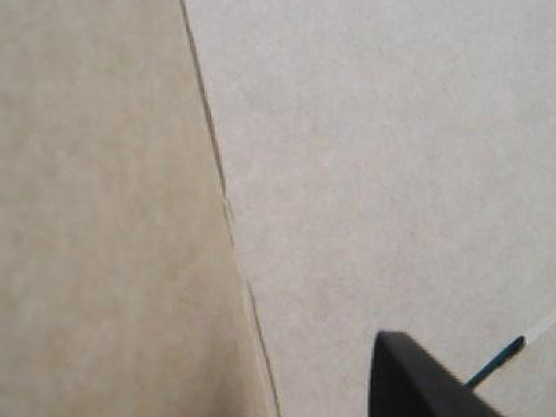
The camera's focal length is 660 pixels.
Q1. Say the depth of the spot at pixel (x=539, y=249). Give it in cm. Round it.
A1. 26cm

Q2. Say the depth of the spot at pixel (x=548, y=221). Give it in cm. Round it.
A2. 27cm

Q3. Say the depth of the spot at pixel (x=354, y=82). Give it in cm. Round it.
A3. 19cm

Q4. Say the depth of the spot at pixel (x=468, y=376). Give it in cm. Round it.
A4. 24cm

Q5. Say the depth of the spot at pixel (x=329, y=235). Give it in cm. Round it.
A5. 19cm

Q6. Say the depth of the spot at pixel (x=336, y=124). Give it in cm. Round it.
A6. 19cm

